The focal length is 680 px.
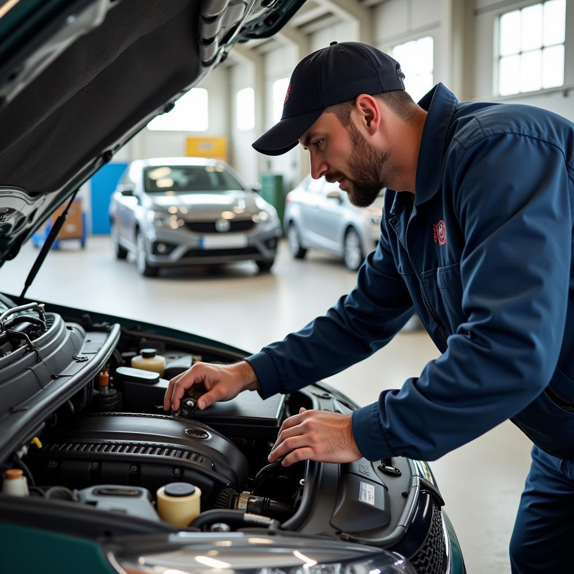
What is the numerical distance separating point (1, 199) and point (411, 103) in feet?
3.05

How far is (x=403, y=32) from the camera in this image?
29.6 ft

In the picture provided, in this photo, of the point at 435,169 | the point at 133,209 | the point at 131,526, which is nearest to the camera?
the point at 131,526

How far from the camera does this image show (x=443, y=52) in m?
8.05

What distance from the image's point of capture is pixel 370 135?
127 cm

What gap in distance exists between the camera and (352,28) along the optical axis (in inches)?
382

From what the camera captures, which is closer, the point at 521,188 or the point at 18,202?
the point at 521,188

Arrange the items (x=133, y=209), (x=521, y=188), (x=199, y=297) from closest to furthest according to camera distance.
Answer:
(x=521, y=188) → (x=199, y=297) → (x=133, y=209)

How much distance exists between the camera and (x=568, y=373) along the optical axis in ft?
4.04

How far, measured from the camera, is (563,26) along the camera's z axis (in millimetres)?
6887

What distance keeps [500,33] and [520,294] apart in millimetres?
7492

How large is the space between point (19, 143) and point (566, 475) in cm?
136

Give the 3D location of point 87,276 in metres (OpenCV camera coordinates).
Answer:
(-2.13, -0.12, 7.30)

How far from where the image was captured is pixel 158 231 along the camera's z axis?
21.8 ft

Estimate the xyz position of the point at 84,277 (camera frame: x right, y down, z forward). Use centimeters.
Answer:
(-213, -10, 719)

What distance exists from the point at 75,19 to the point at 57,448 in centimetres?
77

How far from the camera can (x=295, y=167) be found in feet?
37.1

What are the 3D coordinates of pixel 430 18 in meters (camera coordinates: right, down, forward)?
(1.78, -3.32, 8.44)

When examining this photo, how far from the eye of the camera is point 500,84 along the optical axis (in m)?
7.75

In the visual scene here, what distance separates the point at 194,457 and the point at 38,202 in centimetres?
84

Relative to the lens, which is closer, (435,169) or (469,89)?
(435,169)

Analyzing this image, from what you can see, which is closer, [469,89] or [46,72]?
[46,72]

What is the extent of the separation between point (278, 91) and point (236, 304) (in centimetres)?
760
